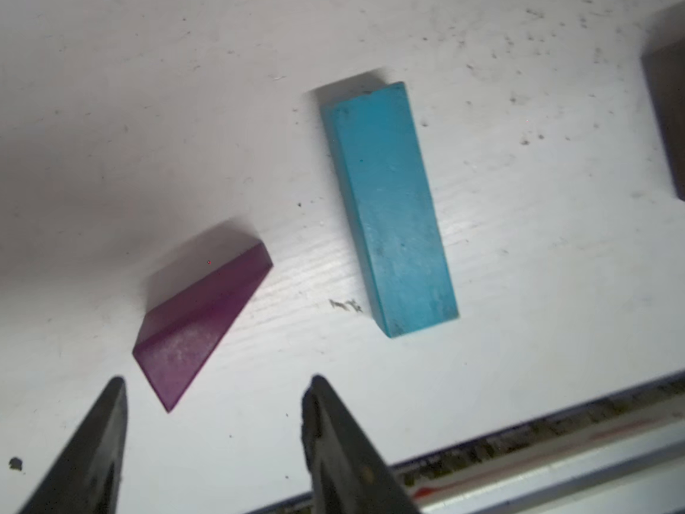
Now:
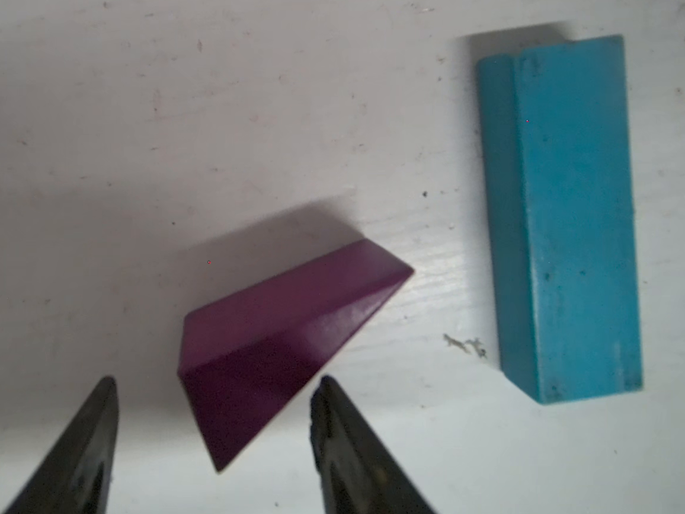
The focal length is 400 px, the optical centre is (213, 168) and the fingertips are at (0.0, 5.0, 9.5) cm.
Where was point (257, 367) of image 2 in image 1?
[186, 339]
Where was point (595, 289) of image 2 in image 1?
[413, 254]
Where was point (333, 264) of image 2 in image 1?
[238, 263]
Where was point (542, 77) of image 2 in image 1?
[352, 119]
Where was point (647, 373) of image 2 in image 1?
[460, 305]
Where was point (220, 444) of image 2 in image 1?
[167, 393]
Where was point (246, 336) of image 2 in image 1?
[175, 321]
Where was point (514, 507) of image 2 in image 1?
[398, 413]
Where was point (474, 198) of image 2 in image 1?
[335, 202]
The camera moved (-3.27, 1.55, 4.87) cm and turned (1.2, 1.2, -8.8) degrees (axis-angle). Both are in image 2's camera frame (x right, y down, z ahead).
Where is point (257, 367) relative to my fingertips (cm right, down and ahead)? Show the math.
Same point in image 1: (186, 339)
Lens distortion: small
With the camera's turn undone = (186, 339) rotated by (-1.2, -1.2, 8.8) degrees = (151, 342)
Parallax in x = 151 - 257 = -106 px
Pixels from centre = 151 - 213 = -62 px
Depth = (focal length * move right - pixels from centre * move ahead) / parallax = (400 * (-3.27) - (-62) * 4.87) / (-106) = (-1308 - (-301.94)) / (-106) = -1006.06 / (-106) = 9.5 cm
Right of the camera: about 1.1 cm
Down from the camera: about 4.4 cm
Offset = (right, down, depth) - fingertips = (1.1, 4.4, 9.5) - (0.0, 5.0, 9.5) = (1.1, -0.6, 0.0) cm
Between the fingers? yes
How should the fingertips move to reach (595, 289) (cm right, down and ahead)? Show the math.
Same point in image 1: (413, 254)
Lens distortion: small
With the camera's turn undone = (413, 254) rotated by (-1.2, -1.2, 8.8) degrees = (388, 291)
Parallax in x = 388 - 595 = -207 px
Pixels from centre = 388 - 213 = 175 px
Depth = (focal length * move right - pixels from centre * move ahead) / parallax = (400 * (-3.27) - 175 * 4.87) / (-207) = (-1308 - 852.25) / (-207) = -2160.25 / (-207) = 10.4 cm
Right of the camera: about 10.0 cm
Down from the camera: about 2.9 cm
Offset = (right, down, depth) - fingertips = (10.0, 2.9, 10.4) - (0.0, 5.0, 9.5) = (10.0, -2.1, 0.9) cm
Between the fingers? no
